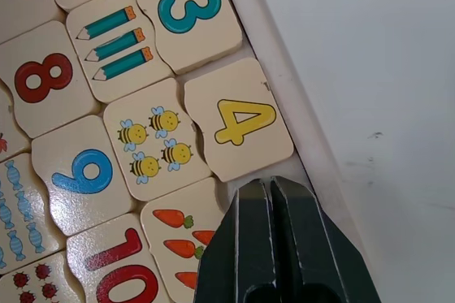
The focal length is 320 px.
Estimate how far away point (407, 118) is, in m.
0.104
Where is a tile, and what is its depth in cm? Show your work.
Position in the image: (230, 101)
Endpoints: (217, 70), (256, 169)
Size in the image = √((256 - 217)² + (169 - 70)²) = 106 px
True size ≈ 3.6 cm
Distance from the camera = focal length · true size / size in the image = 320 · 3.6 / 106 = 10.9 cm
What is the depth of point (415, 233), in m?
0.104
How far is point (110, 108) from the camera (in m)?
0.110
